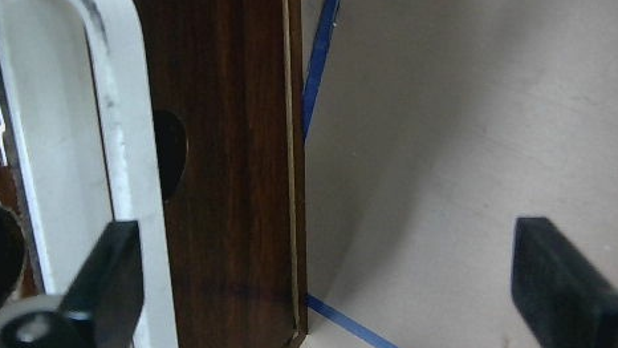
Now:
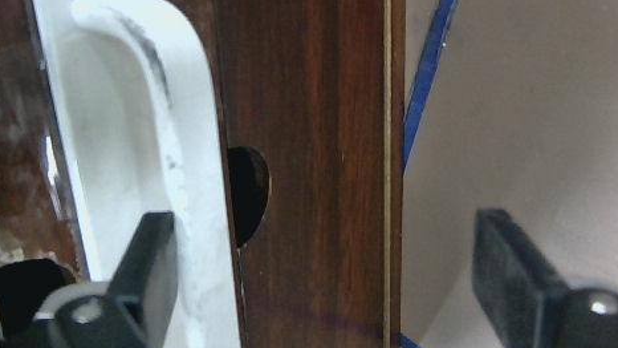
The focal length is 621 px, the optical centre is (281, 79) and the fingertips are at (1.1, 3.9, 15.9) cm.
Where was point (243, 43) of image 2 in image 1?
[161, 16]
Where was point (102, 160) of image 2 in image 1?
[41, 111]
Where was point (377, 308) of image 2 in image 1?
[285, 269]
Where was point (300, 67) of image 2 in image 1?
[211, 41]
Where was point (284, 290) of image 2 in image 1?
[202, 246]
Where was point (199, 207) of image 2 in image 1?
[133, 143]
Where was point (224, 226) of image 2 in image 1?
[155, 163]
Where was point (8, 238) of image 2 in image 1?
out of view
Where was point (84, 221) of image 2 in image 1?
[25, 166]
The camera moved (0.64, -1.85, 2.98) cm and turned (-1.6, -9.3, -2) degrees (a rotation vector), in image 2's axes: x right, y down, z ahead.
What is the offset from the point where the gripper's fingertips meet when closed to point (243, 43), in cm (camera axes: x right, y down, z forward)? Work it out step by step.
Same point in image 1: (161, 16)
Lens distortion: small
Corrected for the turn = (161, 16) rotated by (1.6, 9.3, 2) degrees = (266, -3)
Parallax in y = -3 - 43 = -46 px
Pixels from centre = -3 - 79 = -82 px
Depth = (focal length * move down - pixels from centre * move ahead) / parallax = (621 * (-1.85) - (-82) * 2.98) / (-46) = (-1148.85 - (-244.36)) / (-46) = -904.49 / (-46) = 19.7 cm
Right of the camera = (x - centre x) * depth / focal length = (243 - 281) * 19.7 / 621 = -1.2 cm
Down from the camera = (y - centre y) * depth / focal length = (43 - 79) * 19.7 / 621 = -1.1 cm
Offset = (right, down, depth) - fingertips = (-1.2, -1.1, 19.7) - (1.1, 3.9, 15.9) = (-2.3, -5.0, 3.8) cm
Is that point where the fingertips would close? no
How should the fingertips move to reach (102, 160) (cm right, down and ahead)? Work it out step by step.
Same point in image 1: (41, 111)
Lens distortion: small
Corrected for the turn = (41, 111) rotated by (1.6, 9.3, 2) degrees = (150, 86)
Parallax in y = 86 - 160 = -74 px
Pixels from centre = 86 - 79 = 7 px
Depth = (focal length * move down - pixels from centre * move ahead) / parallax = (621 * (-1.85) - 7 * 2.98) / (-74) = (-1148.85 - 20.86) / (-74) = -1169.71 / (-74) = 15.8 cm
Right of the camera = (x - centre x) * depth / focal length = (102 - 281) * 15.8 / 621 = -4.6 cm
Down from the camera = (y - centre y) * depth / focal length = (160 - 79) * 15.8 / 621 = 2.1 cm
Offset = (right, down, depth) - fingertips = (-4.6, 2.1, 15.8) - (1.1, 3.9, 15.9) = (-5.7, -1.8, -0.1) cm
Is that point where the fingertips would close? no
